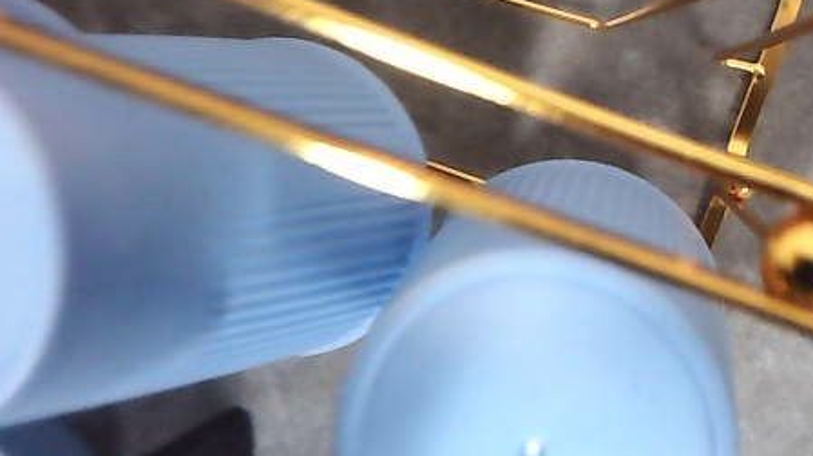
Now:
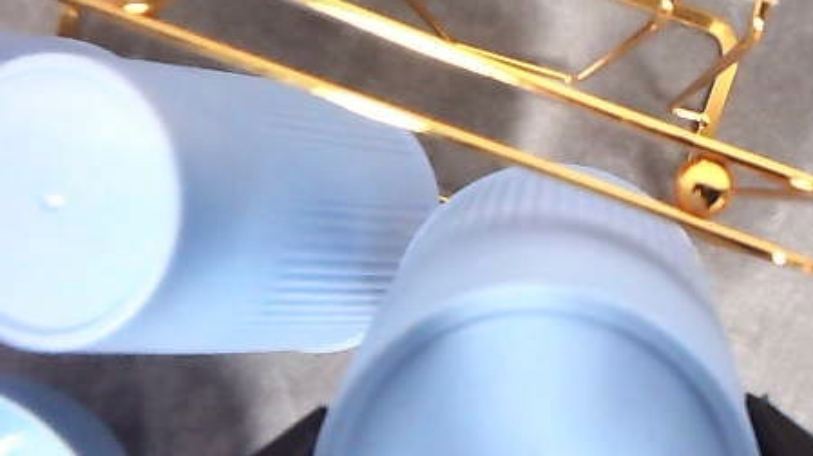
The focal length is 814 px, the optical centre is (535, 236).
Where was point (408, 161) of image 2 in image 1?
[391, 135]
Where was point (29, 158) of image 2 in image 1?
out of view
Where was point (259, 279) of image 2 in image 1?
[199, 315]
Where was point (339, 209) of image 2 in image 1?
[306, 212]
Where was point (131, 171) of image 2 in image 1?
out of view
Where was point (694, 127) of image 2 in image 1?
[746, 81]
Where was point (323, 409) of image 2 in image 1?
on the gripper
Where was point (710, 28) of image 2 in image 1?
out of view
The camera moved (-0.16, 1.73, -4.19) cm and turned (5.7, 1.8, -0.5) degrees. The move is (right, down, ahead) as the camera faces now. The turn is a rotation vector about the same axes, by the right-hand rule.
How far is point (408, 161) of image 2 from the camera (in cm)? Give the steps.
Same point in image 1: (391, 135)
Lens distortion: small
With the camera's turn undone = (391, 135) rotated by (-5.7, -1.8, 0.5) degrees = (366, 215)
Parallax in y = 215 − 161 = 54 px
Pixels from centre = 215 − 236 = -21 px
Depth = (focal length × move down − pixels from centre × move ahead) / parallax = (814 × 1.73 − (-21) × (-4.19)) / 54 = (1408.22 − 87.99) / 54 = 1320.23 / 54 = 24.4 cm
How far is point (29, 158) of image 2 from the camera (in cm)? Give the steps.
Same point in image 1: out of view, so can't triangulate
Estimated depth ≈ 14.7 cm
